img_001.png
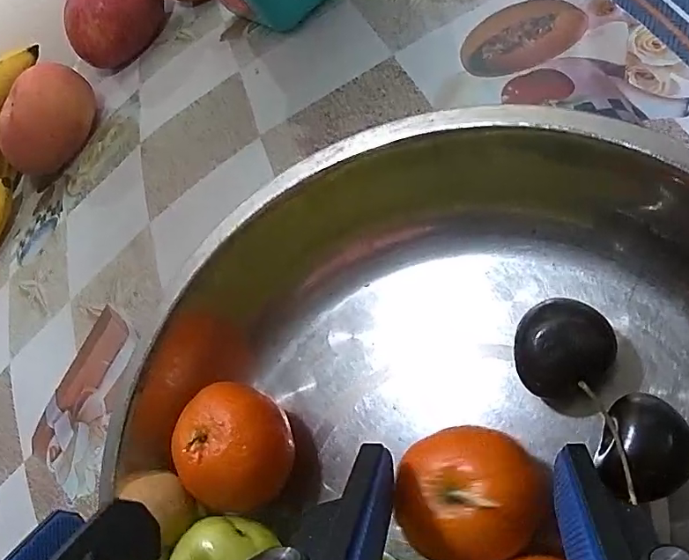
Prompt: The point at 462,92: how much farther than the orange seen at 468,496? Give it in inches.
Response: 3.1 inches

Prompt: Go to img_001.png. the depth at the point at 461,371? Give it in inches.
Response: 6.1 inches

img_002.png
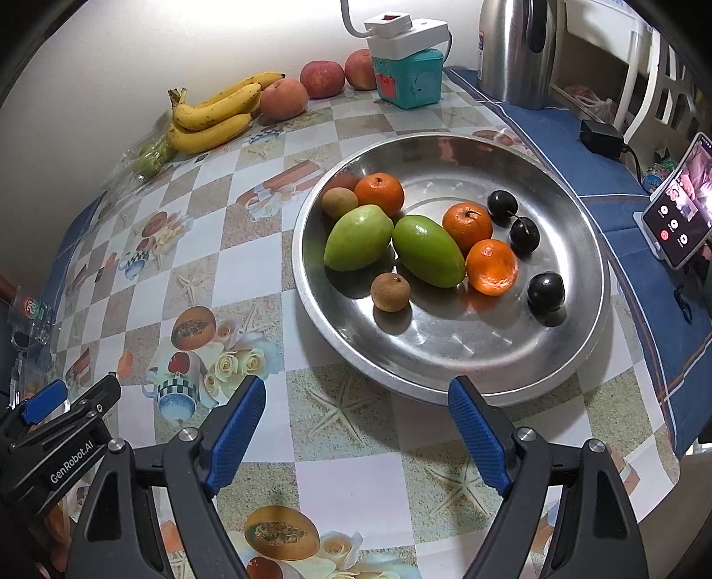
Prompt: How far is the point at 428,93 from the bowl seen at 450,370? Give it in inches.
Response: 14.0 inches

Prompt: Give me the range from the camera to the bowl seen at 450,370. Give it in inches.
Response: 6.2 inches

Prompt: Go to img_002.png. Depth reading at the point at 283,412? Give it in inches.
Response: 6.6 inches

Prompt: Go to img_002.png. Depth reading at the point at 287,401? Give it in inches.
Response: 6.7 inches

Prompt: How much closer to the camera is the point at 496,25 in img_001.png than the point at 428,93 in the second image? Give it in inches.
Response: 3.2 inches

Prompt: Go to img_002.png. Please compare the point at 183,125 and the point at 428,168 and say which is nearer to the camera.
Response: the point at 428,168

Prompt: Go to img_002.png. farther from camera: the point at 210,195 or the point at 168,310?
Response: the point at 210,195

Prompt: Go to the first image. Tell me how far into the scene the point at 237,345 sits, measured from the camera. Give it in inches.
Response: 7.2 inches

